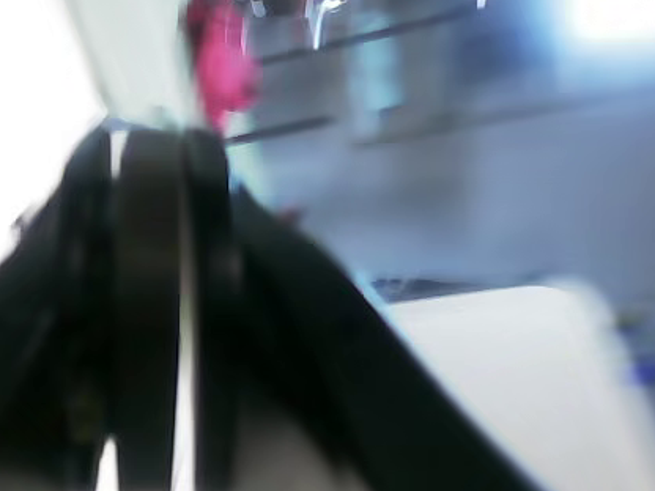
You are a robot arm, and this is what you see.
Query: How much distance separates the camera from the spot at pixel (466, 210), in m?
Result: ~3.71 m
Query: What's the difference between how far the spot at pixel (605, 189) is and how far the spot at pixel (63, 123) is from the camera, in m?
Result: ~2.86 m
Query: The spot at pixel (543, 192) or the spot at pixel (55, 5), which one's closer?
Result: the spot at pixel (55, 5)
Query: Compute the depth of the spot at pixel (416, 238) in camera coordinates. Report lengths in m.
Result: ~3.75 m
Query: Need depth of the spot at pixel (514, 142) from the camera. Report lengths in m.
Result: ~3.67 m
Query: Straight-line distance, the spot at pixel (55, 5) to the spot at pixel (543, 192), in m?
Result: ~3.08 m
Query: How far is the spot at pixel (514, 142) from the spot at pixel (63, 123), in m?
Result: ~3.07 m
Query: Next, the distance between the spot at pixel (605, 189) and the spot at pixel (416, 238). Report lengths in m.
Result: ~0.74 m
